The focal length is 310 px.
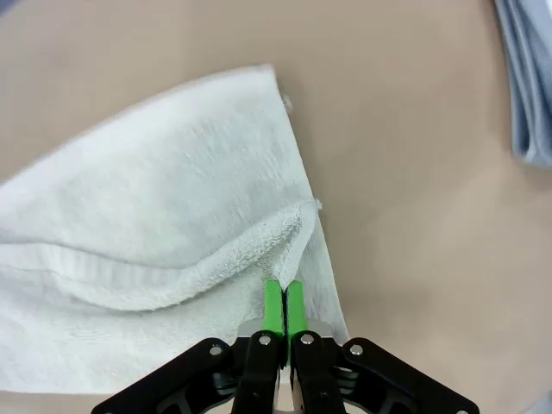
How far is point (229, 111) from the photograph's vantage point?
0.16 m

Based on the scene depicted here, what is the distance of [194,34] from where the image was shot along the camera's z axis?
0.15m

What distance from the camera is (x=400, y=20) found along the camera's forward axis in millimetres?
152

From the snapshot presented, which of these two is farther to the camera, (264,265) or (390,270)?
(390,270)

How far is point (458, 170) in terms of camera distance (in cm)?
18.1

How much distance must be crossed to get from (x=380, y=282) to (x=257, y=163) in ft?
0.38

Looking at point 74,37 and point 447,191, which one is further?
point 447,191

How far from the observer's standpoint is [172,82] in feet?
0.51

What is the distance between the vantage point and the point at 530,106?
0.16 metres

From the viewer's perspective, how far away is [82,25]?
139 millimetres

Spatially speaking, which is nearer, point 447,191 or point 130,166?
point 130,166

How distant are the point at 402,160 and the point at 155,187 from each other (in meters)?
0.14

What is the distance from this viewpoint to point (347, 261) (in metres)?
0.19

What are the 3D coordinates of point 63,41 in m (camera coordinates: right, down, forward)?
(-0.132, -0.106, 0.140)

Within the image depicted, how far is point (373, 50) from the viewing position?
15.7 cm

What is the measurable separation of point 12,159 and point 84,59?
0.09m

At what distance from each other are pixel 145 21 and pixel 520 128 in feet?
0.84

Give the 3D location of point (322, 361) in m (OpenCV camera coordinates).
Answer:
(0.014, 0.046, 0.088)

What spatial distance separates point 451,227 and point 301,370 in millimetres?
159

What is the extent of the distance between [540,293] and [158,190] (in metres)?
0.34

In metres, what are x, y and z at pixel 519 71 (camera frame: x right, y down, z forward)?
(0.171, -0.100, 0.155)
